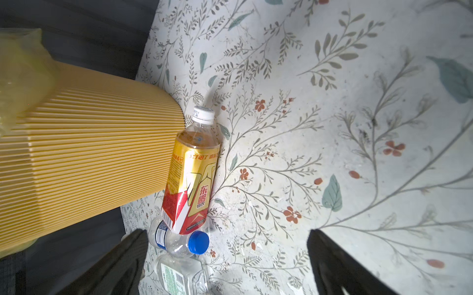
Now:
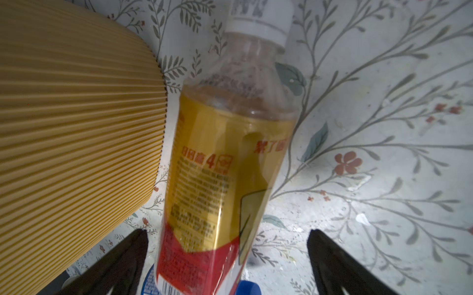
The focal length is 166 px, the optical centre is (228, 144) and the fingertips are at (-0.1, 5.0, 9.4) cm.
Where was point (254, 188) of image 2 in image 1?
[194, 171]
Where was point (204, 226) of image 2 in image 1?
[175, 183]
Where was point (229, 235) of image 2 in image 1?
[183, 188]
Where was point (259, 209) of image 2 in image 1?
[198, 181]
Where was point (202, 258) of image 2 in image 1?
[174, 196]
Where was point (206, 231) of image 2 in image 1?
[176, 185]
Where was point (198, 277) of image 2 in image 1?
[173, 206]
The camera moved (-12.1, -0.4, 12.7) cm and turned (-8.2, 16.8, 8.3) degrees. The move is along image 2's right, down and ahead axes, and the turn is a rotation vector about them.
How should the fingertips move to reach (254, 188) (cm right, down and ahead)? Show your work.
In image 1: (194, 171)
Lens distortion: small
With the camera's turn undone = (194, 171) rotated by (8.2, -16.8, -8.3) degrees = (143, 157)
Shift in x = 143 − 254 = -111 px
Pixels from centre = 143 − 228 = -85 px
Depth = (focal length × move right − pixels from centre × move ahead) ÷ shift = (166 × (-12.1) − (-85) × 12.7) ÷ (-111) = (-2008.6 − (-1079.5)) ÷ (-111) = -929.1 ÷ (-111) = 8.4 cm
Right of the camera = (x − centre x) × depth ÷ focal length = (254 − 228) × 8.4 ÷ 166 = 1.3 cm
Down from the camera = (y − centre y) × depth ÷ focal length = (188 − 144) × 8.4 ÷ 166 = 2.2 cm
Offset = (right, down, depth) − fingertips = (1.3, 2.2, 8.4) − (-0.1, 5.0, 9.4) = (1.4, -2.8, -1.0) cm
Between the fingers? no
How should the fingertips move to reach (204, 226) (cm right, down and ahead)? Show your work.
In image 1: (175, 183)
Lens distortion: small
With the camera's turn undone = (175, 183) rotated by (8.2, -16.8, -8.3) degrees = (122, 174)
Shift in x = 122 − 204 = -82 px
Pixels from centre = 122 − 228 = -106 px
Depth = (focal length × move right − pixels from centre × move ahead) ÷ shift = (166 × (-12.1) − (-106) × 12.7) ÷ (-82) = (-2008.6 − (-1346.2)) ÷ (-82) = -662.4 ÷ (-82) = 8.1 cm
Right of the camera ≈ -1.1 cm
Down from the camera ≈ 3.7 cm
Offset = (right, down, depth) − fingertips = (-1.1, 3.7, 8.1) − (-0.1, 5.0, 9.4) = (-1.0, -1.3, -1.3) cm
Between the fingers? maybe
